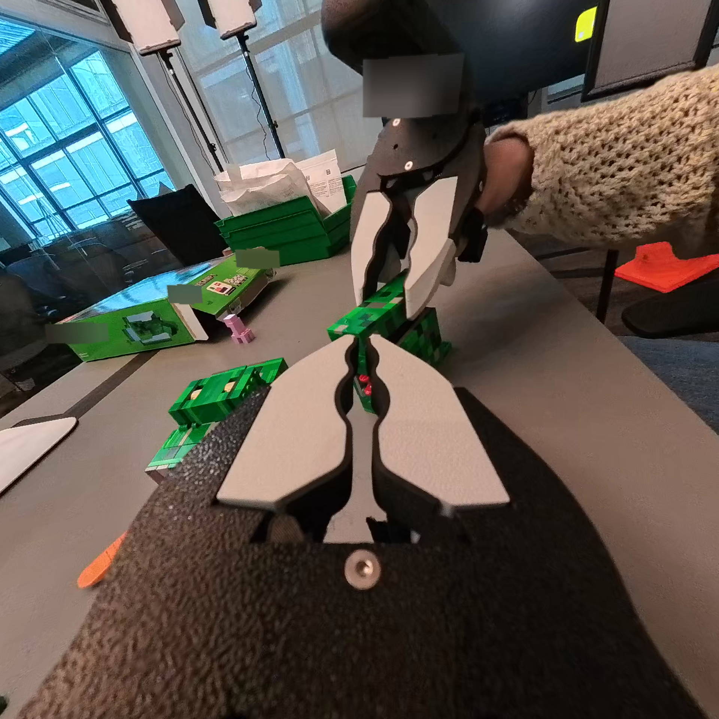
As far as I can tell, the point at (545, 120) is 9 inches from the camera.
The point at (416, 234) lies at roughly 8 inches from the camera.
Relative to the camera, the point at (41, 266) sits at a depth of 115 inches.
The point at (8, 136) is at a depth of 148 inches.
Of the point at (61, 260) and the point at (675, 600), the lower depth value goes to the point at (675, 600).
